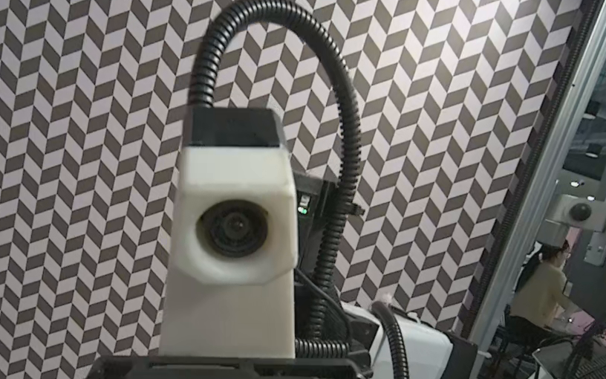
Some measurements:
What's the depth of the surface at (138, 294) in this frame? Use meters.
About 0.689 meters.
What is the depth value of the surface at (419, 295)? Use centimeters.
Somewhere near 73.8 centimeters.
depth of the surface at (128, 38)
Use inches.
Its depth is about 26.2 inches.
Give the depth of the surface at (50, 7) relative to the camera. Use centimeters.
Maybe 64.8 centimeters.
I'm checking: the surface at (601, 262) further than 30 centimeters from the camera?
Yes
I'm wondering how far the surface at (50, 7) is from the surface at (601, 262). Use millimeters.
Straight line: 751 millimeters.
